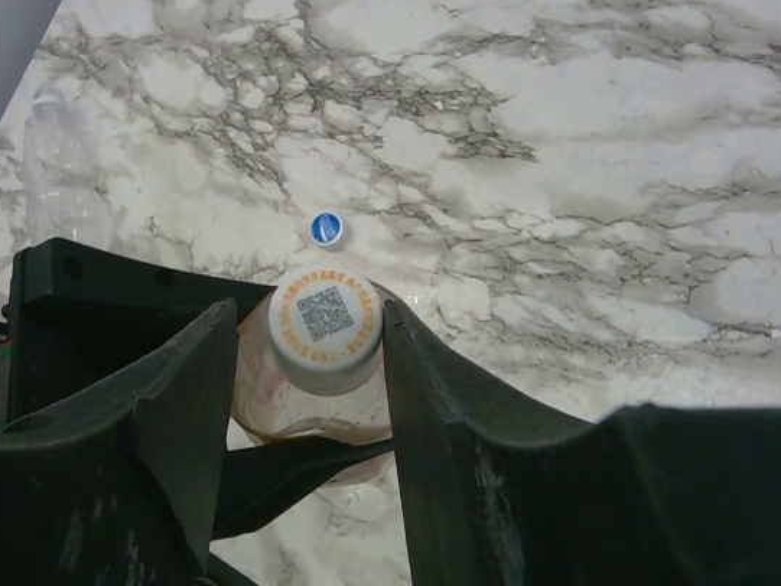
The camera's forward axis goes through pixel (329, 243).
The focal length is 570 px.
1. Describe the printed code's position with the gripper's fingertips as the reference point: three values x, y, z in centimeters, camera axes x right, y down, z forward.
(0.4, -0.3, -0.6)
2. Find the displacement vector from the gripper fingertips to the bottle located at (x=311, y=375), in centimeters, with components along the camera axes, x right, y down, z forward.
(0.1, 1.3, -0.8)
